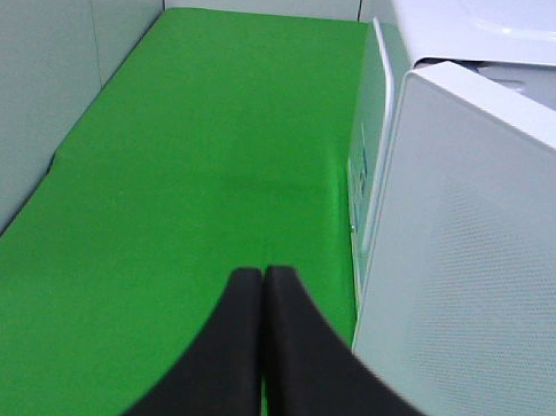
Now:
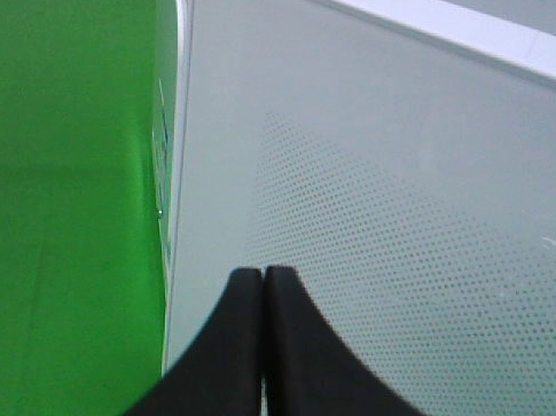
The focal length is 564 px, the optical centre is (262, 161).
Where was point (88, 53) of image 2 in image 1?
[301, 84]
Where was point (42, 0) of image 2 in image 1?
[266, 35]
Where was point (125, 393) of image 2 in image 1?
hidden
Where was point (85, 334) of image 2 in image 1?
hidden
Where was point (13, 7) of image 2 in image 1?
[243, 42]
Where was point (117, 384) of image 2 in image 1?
hidden
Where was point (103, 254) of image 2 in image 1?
[308, 254]
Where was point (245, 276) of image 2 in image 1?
on the gripper
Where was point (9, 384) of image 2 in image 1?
hidden
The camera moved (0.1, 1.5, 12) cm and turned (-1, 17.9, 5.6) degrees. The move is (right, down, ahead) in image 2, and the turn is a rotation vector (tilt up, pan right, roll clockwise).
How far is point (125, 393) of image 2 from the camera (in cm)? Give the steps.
Match in image 1: hidden, so can't triangulate
Depth by eye ≈ 34.3 cm
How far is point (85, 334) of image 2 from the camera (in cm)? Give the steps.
Match in image 1: hidden, so can't triangulate
Depth by eye ≈ 37.6 cm
